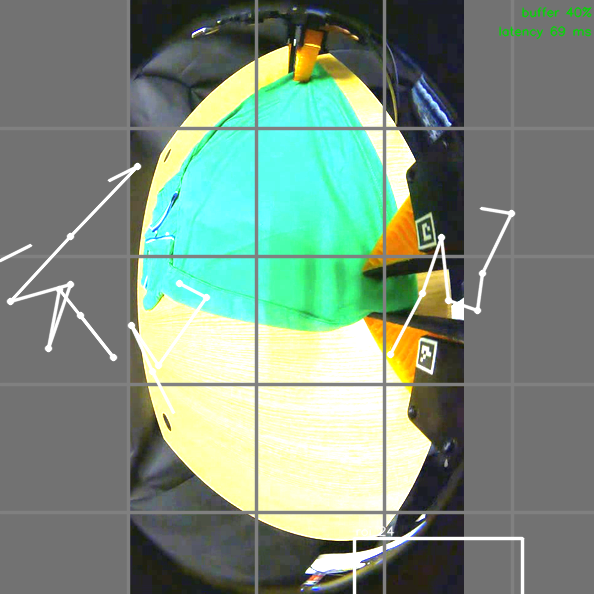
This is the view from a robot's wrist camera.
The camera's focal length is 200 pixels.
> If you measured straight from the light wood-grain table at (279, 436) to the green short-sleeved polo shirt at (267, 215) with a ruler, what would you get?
8.9 inches.
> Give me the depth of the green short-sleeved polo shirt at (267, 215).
6.9 inches.
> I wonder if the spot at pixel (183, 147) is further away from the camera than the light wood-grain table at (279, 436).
Yes.
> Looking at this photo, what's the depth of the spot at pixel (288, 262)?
6.5 inches.
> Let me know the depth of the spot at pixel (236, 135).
8.0 inches.
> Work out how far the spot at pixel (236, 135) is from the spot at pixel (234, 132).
0.6 inches.
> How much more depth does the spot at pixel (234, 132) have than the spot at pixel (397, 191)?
3.3 inches.
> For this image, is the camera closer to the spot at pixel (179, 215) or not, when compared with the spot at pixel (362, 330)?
No.
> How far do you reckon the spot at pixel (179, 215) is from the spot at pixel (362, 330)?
13.6 inches.
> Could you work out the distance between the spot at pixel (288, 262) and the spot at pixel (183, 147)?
19.7 inches.
